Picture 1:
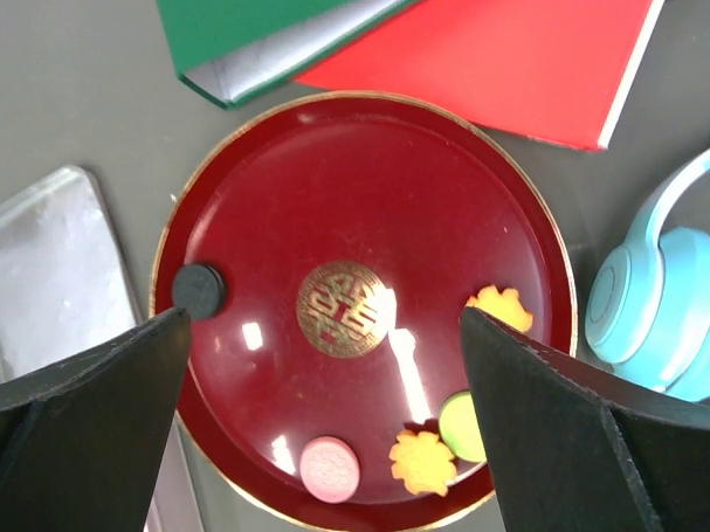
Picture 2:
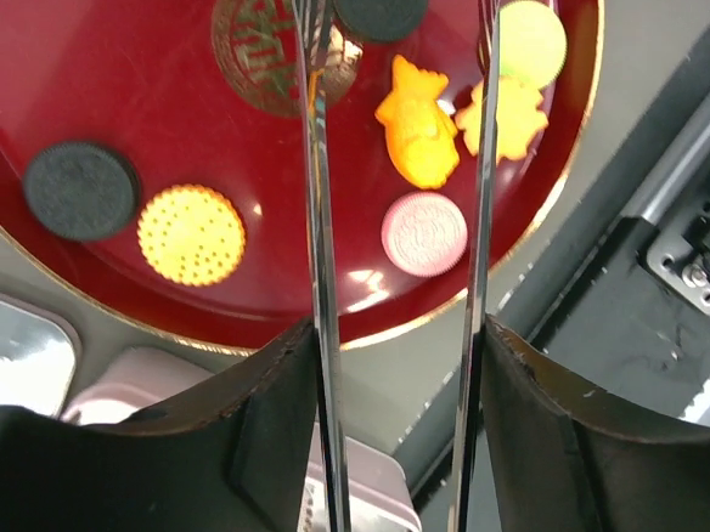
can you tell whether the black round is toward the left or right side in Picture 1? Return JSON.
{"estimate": "left"}
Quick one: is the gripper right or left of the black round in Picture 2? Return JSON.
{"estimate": "right"}
